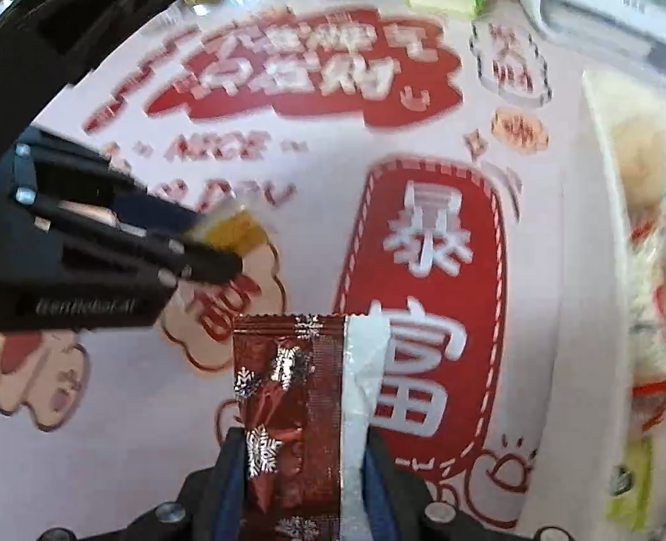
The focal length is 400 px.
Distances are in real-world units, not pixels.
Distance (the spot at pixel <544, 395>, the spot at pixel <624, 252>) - 0.091 m.
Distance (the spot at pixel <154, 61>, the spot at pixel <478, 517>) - 0.578 m.
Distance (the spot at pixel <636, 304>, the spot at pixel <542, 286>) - 0.068 m.
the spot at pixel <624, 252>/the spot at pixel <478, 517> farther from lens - The spot at pixel <478, 517>.
